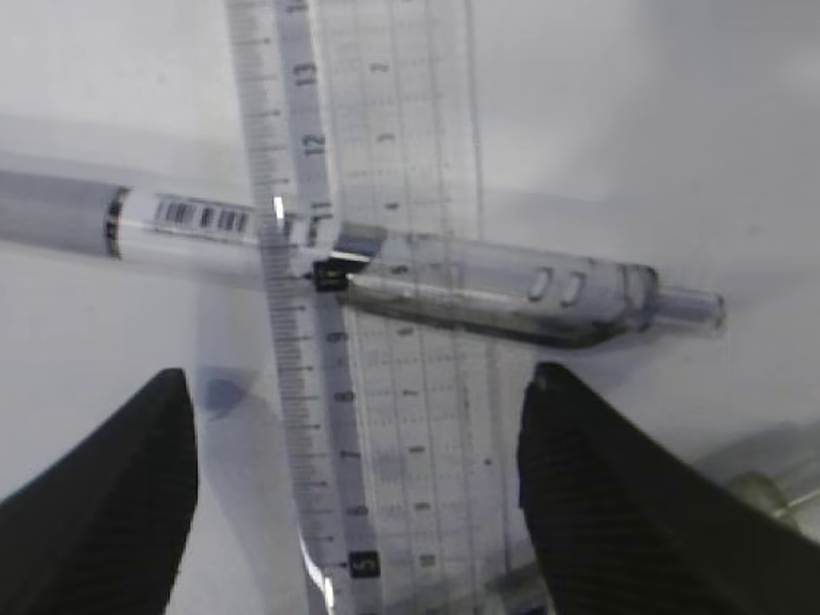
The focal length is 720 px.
To swap the pen @ (x=548, y=299) and the ruler @ (x=349, y=13), which way should someone at the camera slide the pen @ (x=548, y=299), left or right?
left
If you cropped inward from the right edge of this photo, which would be cut off first, the ruler @ (x=349, y=13) or the pen @ (x=548, y=299)?
the pen
Ranking the objects by how close they appear to the image's bottom edge, closest first, does the pen @ (x=548, y=299) rank above the ruler @ (x=349, y=13)?
yes
